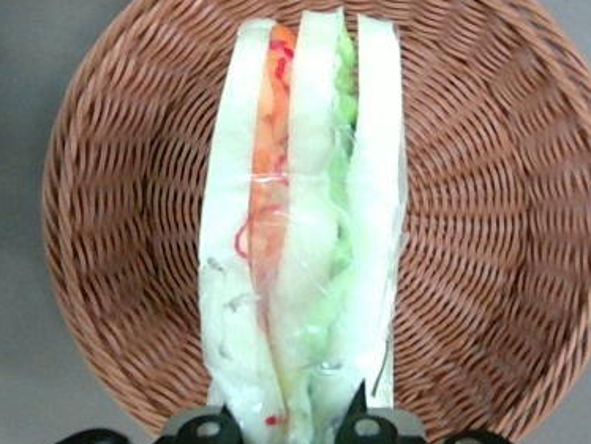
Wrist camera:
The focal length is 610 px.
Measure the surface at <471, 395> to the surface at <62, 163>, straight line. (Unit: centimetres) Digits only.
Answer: 24.7
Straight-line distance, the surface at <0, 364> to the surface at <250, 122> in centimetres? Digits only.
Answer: 32.3
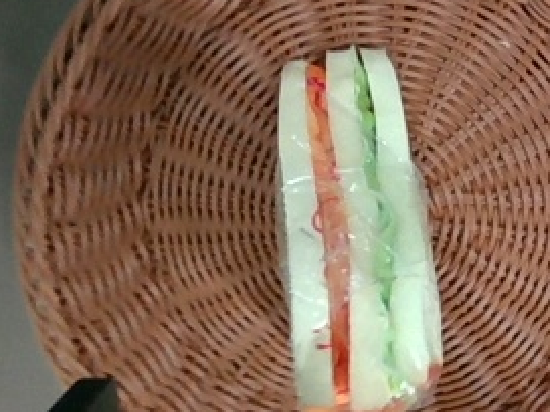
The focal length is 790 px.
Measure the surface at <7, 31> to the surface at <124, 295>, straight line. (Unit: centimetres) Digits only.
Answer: 13.4
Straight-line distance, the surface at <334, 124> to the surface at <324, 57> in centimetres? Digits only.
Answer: 4.5
